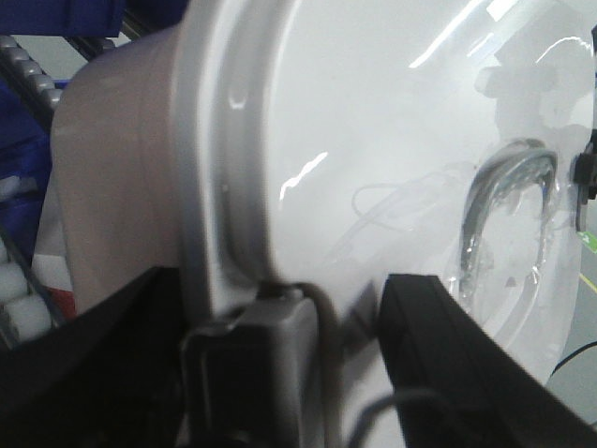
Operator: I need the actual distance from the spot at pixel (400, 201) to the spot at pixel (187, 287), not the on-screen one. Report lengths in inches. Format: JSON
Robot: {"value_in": 2.4}
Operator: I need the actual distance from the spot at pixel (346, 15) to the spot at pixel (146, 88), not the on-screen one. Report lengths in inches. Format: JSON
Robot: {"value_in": 1.8}
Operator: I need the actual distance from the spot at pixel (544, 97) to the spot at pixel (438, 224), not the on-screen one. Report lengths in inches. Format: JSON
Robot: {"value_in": 3.1}
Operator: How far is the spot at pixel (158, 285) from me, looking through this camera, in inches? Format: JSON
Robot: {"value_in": 3.9}
